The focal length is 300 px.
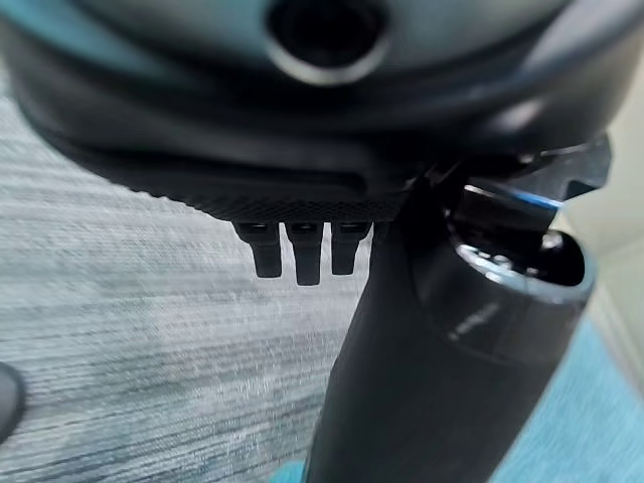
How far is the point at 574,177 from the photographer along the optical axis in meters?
0.06

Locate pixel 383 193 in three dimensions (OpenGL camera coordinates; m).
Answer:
(0.011, 0.014, -0.071)

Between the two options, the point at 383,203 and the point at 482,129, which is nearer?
the point at 482,129

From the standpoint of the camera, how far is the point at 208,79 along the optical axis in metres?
0.05

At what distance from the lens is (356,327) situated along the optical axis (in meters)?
0.08

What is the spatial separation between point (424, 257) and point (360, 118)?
0.092 feet

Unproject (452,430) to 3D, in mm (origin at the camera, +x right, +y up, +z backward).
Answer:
(26, -39, -68)

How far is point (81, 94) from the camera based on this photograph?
4.9cm

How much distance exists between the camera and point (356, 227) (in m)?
0.11

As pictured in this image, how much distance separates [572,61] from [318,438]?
11.6 cm

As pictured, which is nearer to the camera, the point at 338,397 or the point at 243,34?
the point at 243,34

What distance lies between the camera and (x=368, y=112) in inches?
1.96

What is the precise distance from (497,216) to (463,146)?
0.02 meters

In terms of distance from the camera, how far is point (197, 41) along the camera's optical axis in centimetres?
4.3

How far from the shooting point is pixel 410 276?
2.43 inches

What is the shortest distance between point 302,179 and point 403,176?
0.02m

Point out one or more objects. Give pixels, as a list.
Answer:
- teal cushion (595, 423)

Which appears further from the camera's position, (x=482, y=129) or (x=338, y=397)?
(x=338, y=397)
